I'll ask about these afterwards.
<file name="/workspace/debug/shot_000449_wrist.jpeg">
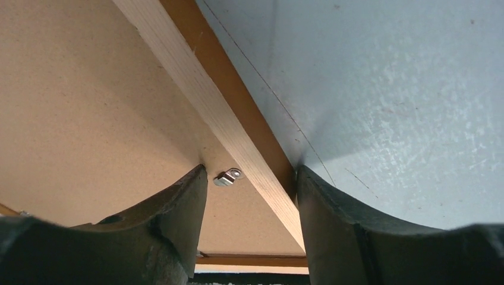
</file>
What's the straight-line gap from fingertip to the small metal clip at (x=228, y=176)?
1.4 cm.
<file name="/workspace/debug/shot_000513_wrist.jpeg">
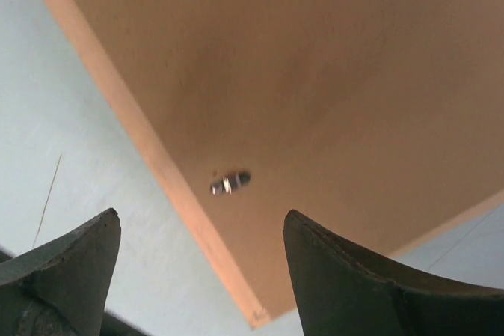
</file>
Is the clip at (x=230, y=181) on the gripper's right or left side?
Right.
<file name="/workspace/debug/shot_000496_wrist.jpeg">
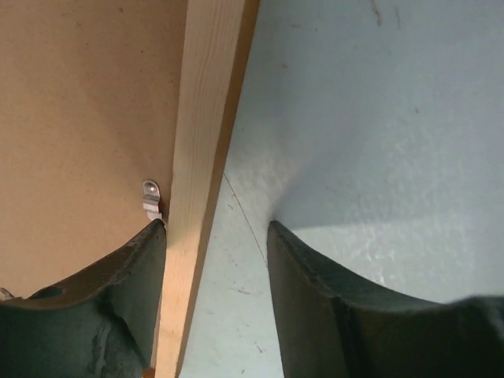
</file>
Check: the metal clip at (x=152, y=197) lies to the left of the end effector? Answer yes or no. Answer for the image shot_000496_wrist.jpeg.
Yes.
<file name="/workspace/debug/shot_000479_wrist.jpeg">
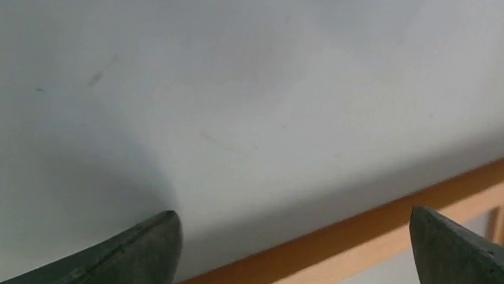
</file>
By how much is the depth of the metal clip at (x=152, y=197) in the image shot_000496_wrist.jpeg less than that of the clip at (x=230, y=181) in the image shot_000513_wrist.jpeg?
2.8 cm.
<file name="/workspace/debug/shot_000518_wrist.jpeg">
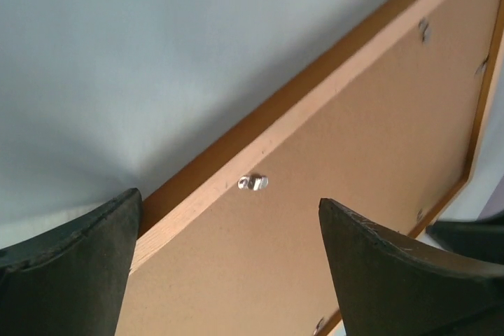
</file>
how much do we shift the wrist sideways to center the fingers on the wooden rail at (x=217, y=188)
0.8 cm left.
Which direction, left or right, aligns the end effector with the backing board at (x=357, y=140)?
Right.
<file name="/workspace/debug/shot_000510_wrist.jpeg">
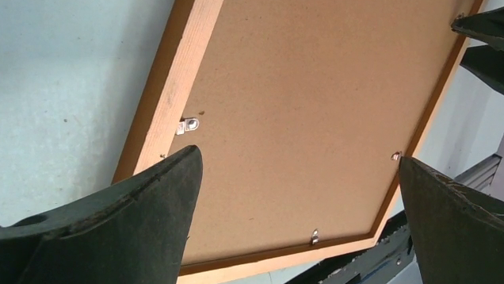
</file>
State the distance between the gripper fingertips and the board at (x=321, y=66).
12.4 cm.
